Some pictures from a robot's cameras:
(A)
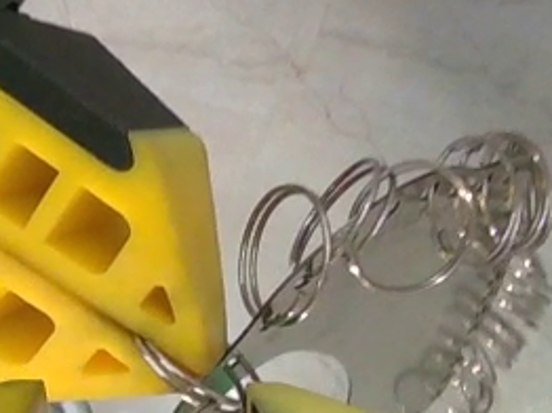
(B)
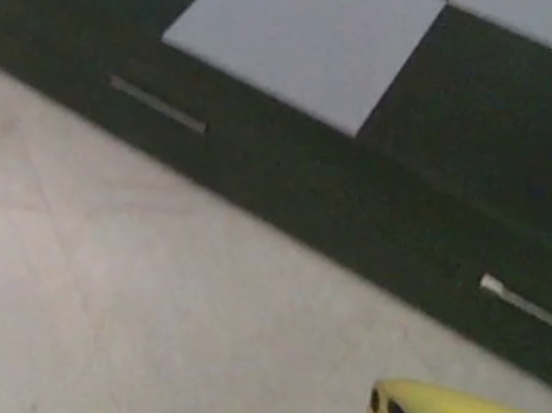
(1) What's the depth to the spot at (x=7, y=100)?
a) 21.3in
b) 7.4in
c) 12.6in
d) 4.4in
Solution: b
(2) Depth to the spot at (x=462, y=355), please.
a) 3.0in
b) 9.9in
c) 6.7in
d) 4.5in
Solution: c
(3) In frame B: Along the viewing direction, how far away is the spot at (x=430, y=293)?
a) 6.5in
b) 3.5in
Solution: a
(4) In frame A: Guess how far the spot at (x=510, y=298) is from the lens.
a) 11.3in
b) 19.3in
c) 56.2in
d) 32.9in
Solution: a
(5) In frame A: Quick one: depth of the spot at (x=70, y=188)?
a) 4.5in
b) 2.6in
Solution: a
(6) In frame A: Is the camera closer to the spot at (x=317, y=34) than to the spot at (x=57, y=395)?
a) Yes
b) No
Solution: b
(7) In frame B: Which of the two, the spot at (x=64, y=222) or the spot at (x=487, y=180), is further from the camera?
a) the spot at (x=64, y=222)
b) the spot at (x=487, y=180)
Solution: a
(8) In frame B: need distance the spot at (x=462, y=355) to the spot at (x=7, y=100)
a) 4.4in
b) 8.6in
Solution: a
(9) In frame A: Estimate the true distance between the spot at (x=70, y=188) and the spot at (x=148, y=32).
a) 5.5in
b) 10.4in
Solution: b
